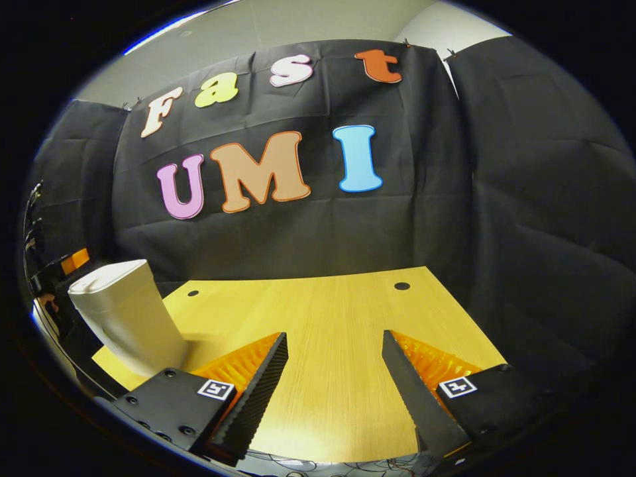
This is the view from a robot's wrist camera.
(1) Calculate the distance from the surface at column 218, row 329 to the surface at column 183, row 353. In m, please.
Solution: 0.153 m.
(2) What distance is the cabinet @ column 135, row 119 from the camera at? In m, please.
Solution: No cabinet in view.
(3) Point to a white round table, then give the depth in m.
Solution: Not in the image.
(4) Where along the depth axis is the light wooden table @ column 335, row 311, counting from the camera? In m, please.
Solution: 0.629 m.
